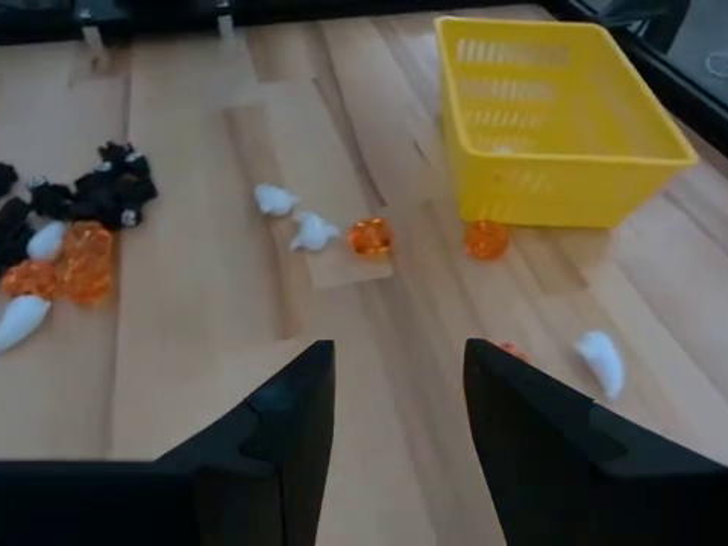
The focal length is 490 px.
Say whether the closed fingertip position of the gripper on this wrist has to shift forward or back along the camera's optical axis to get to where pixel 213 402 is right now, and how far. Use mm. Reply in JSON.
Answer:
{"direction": "forward", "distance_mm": 94}

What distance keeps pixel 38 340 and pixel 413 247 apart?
0.613ft

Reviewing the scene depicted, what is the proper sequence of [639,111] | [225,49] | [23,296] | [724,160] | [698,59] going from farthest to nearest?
1. [698,59]
2. [225,49]
3. [724,160]
4. [639,111]
5. [23,296]

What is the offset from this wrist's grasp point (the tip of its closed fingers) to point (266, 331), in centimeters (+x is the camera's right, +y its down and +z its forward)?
(-5.3, 0.8, 11.9)

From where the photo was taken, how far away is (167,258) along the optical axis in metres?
0.254

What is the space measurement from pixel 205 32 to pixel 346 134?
0.189 meters

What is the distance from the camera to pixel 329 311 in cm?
23.8

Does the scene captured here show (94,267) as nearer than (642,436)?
No

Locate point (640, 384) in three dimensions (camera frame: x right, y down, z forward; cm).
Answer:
(12.3, 5.0, 22.0)

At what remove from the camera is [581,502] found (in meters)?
0.061

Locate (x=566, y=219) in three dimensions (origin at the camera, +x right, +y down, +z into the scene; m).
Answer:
(0.111, -0.029, 0.271)

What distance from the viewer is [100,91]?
352mm

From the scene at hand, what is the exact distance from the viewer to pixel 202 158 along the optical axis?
30.8 centimetres

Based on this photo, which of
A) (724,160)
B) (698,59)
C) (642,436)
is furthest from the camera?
(698,59)

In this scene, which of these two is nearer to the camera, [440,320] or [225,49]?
[440,320]

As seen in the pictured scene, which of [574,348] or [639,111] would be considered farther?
[639,111]

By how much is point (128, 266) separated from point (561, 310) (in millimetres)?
220

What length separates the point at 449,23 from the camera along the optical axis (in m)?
0.321

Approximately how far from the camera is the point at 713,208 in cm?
30.1

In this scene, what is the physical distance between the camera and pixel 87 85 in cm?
35.7

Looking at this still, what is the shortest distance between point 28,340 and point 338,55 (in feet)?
1.015

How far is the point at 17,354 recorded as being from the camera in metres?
0.213

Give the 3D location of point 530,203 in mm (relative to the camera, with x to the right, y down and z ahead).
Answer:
(87, -36, 260)

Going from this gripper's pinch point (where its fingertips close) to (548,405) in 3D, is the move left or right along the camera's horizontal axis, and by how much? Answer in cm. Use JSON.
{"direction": "right", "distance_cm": 1.9}

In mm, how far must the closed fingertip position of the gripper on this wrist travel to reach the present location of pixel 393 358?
115

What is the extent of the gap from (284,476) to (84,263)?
217 mm

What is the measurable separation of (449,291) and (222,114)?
20.7cm
